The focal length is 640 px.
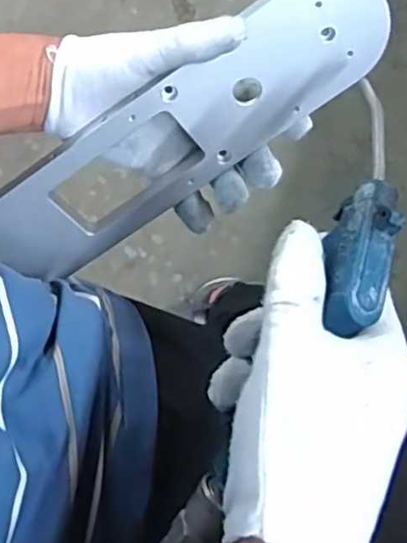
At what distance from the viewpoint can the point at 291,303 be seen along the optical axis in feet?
0.917

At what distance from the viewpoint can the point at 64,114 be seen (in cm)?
39.7

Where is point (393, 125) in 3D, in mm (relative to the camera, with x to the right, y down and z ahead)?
(297, -230, 969)

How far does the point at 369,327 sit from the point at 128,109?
0.658 feet

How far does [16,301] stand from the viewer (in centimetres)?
39.2

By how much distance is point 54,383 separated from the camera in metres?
0.376

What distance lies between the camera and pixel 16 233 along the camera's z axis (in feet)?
1.444

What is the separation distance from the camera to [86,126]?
39.6cm

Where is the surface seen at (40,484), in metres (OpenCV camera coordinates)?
(-0.085, 0.107, 0.364)

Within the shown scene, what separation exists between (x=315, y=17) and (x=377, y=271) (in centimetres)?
17.0

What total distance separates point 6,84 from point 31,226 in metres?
0.100

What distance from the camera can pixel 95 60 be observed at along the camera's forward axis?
0.373 meters

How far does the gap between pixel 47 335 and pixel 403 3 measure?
2.807 feet

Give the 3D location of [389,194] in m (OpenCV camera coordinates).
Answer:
(0.086, -0.037, 0.292)

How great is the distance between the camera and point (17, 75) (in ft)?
1.243

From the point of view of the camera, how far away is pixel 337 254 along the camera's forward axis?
0.293 meters

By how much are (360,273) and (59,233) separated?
0.763 ft
